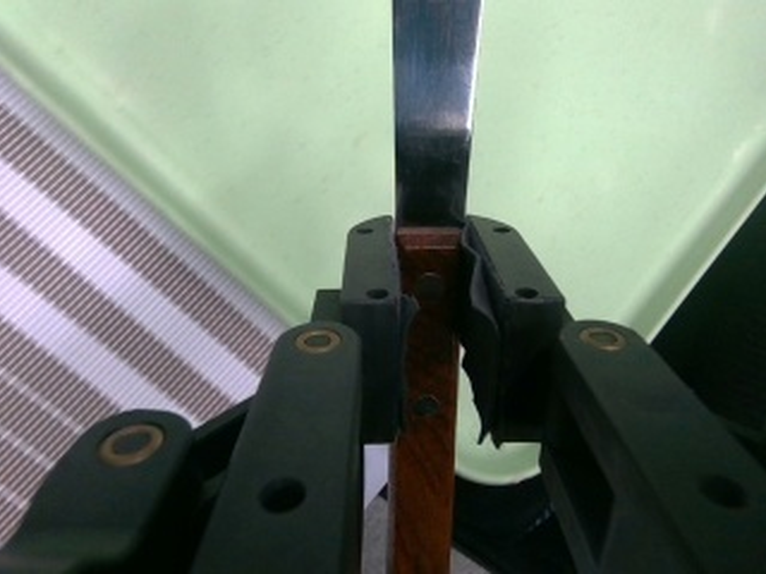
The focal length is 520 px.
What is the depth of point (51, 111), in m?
0.145
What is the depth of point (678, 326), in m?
0.220
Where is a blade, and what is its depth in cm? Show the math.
Location: (436, 25)
Edges: (396, 113), (470, 113)
Span in the image = 470 - 396 = 74 px
Real span ≈ 1.2 cm
Depth = focal length × real span / span in the image = 520 × 1.2 / 74 = 8.4 cm
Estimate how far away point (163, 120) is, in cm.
15.4
